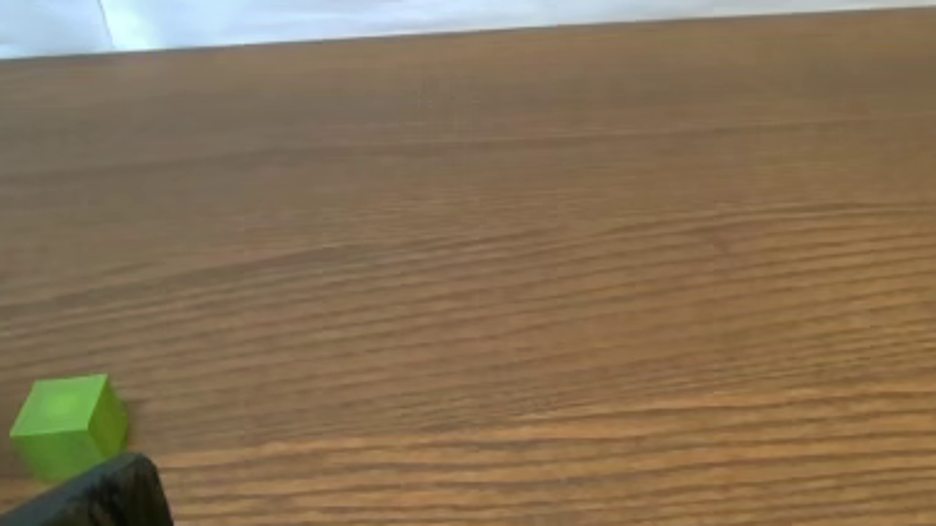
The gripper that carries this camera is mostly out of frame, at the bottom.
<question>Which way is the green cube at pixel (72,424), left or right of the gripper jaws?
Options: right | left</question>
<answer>left</answer>
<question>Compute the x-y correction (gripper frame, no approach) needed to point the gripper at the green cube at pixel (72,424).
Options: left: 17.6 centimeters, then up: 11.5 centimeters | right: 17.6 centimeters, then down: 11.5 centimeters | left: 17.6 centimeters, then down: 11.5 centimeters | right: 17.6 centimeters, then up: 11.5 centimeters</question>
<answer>left: 17.6 centimeters, then down: 11.5 centimeters</answer>
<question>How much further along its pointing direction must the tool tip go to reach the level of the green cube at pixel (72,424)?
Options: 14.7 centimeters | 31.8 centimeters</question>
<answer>14.7 centimeters</answer>
